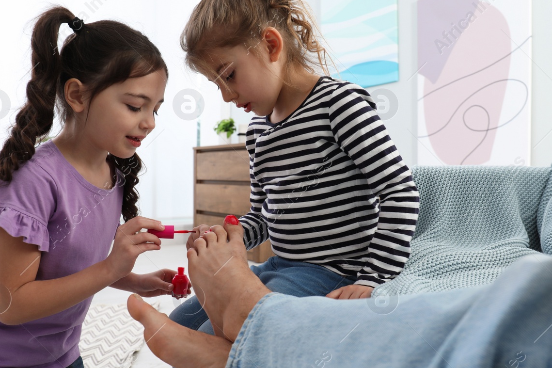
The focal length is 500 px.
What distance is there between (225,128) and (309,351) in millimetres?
2850

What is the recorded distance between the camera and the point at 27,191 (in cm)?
74

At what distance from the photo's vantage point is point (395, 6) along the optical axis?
2.50 metres

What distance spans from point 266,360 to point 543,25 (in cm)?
200

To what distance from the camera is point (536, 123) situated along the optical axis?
1995mm

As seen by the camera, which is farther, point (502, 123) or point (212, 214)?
point (212, 214)

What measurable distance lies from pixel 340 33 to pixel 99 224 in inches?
89.3

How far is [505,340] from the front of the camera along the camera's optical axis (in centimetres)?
34

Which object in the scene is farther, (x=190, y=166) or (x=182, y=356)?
(x=190, y=166)

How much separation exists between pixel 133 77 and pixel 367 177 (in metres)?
0.41

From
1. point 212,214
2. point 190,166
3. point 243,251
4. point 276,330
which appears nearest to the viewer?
point 276,330

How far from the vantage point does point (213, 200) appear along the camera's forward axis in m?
3.02

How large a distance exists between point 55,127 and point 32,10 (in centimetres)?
252

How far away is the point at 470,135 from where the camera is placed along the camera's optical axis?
7.15ft

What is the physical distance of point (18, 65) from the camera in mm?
3068

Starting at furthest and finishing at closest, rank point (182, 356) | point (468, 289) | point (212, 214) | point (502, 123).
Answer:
point (212, 214)
point (502, 123)
point (182, 356)
point (468, 289)

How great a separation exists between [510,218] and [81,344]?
4.17ft

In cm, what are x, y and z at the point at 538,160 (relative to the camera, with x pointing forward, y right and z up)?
(200, 107, 9)

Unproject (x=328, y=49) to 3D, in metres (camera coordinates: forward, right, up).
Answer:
(2.78, 0.29, 0.75)

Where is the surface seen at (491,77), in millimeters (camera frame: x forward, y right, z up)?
(2105, 914, 452)

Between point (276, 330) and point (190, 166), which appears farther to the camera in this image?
point (190, 166)

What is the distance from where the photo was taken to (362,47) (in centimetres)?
269

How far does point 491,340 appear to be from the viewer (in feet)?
1.11
